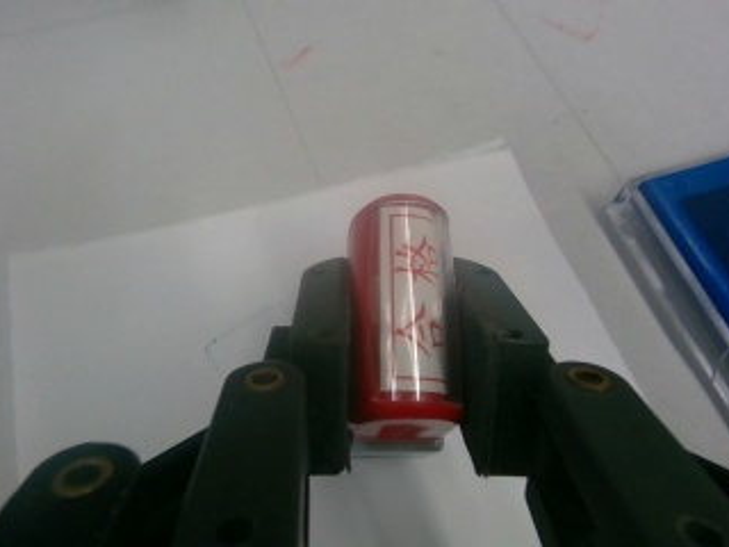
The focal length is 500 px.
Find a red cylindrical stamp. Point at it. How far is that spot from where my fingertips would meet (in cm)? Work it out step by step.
Where the fingertips would meet: pixel (391, 301), depth ~ 11.2 cm
Red cylindrical stamp: pixel (404, 411), depth ~ 8.1 cm
Ahead = object depth - fingertip depth = 8.1 - 11.2 = -3.1 cm
Right of the fingertips ~ 0.0 cm
Down from the fingertips ~ 1.6 cm
Total distance = sqrt(ahead**2 + right**2 + down**2) = sqrt((-3.1)**2 + 0.0**2 + 1.6**2) = 3.5 cm
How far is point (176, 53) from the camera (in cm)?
17.0
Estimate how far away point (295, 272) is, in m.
0.136
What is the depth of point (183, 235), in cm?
13.9
